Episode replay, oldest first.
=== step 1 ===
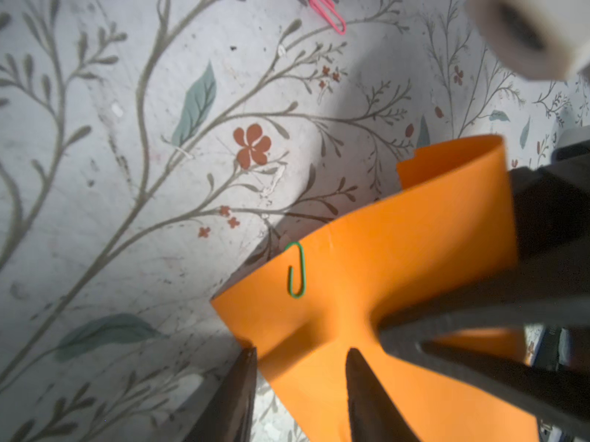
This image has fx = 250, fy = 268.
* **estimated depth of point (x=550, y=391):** 4 inches.
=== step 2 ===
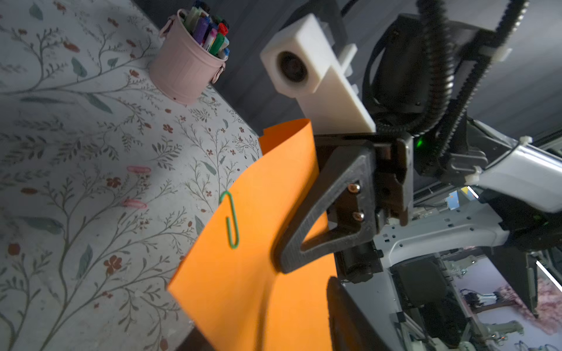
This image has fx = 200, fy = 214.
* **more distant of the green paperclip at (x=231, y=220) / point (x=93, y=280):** Point (x=93, y=280).
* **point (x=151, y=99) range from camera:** 13 inches.
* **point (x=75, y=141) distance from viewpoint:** 9 inches.
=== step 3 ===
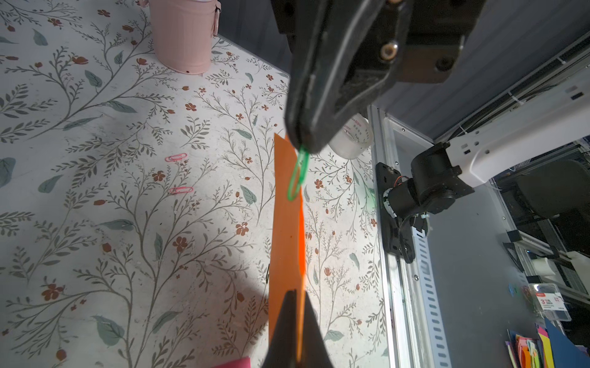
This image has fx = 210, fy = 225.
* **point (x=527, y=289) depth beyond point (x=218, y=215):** 9 inches.
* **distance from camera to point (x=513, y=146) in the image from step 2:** 9 inches.
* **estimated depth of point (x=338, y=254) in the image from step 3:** 13 inches.
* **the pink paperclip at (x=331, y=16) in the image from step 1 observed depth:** 4 inches.
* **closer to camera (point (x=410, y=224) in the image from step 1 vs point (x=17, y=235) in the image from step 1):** Point (x=17, y=235) in the image from step 1.
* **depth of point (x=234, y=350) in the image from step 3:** 9 inches.
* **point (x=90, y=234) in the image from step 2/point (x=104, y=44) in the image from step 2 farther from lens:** Point (x=104, y=44) in the image from step 2.
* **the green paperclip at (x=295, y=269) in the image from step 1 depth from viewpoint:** 4 inches.
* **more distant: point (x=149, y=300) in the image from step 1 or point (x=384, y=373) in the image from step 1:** Point (x=384, y=373) in the image from step 1.
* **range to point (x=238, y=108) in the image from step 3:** 15 inches.
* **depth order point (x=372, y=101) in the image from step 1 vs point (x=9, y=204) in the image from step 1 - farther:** Point (x=372, y=101) in the image from step 1.
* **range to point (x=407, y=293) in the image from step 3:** 14 inches.
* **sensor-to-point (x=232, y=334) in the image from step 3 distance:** 9 inches.
